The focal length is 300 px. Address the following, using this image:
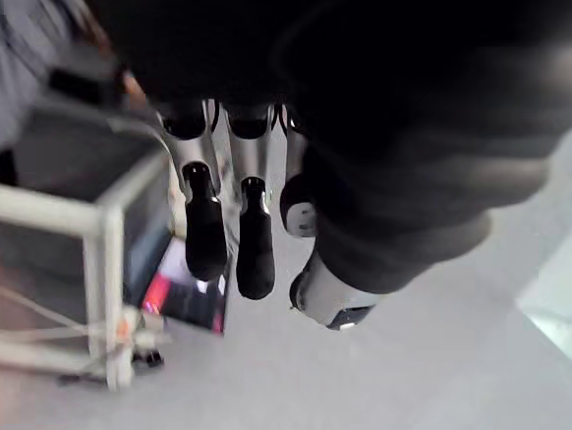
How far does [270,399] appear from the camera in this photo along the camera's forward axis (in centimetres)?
72.5

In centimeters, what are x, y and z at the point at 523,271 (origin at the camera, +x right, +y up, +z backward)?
(98.6, -23.3, -119.5)

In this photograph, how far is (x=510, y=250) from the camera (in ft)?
3.858

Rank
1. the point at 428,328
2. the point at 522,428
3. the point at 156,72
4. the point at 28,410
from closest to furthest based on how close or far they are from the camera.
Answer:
the point at 156,72 < the point at 28,410 < the point at 522,428 < the point at 428,328

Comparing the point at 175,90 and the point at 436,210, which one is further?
the point at 175,90

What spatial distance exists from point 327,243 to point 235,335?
838mm

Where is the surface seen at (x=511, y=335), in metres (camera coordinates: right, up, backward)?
(0.913, -0.485, -1.154)

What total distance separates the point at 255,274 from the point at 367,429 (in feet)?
2.612

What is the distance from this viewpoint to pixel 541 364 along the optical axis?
105.0 cm

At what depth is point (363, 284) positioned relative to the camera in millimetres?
93

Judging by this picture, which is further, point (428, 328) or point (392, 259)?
point (428, 328)

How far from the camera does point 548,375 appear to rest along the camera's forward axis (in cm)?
101.4

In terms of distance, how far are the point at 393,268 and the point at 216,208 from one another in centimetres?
8.5

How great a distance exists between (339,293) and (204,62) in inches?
3.24

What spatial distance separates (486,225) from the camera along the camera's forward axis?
7.5cm

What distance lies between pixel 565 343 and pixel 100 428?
5.039 feet

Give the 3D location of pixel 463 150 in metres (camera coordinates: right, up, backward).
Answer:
(0.035, 0.013, -0.058)

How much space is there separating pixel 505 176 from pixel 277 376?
841mm

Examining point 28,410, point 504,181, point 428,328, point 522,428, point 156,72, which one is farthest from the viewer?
point 428,328

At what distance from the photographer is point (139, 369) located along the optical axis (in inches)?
27.72

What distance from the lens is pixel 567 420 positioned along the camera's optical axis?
0.876 m

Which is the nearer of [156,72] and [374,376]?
[156,72]

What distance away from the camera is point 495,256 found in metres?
1.188
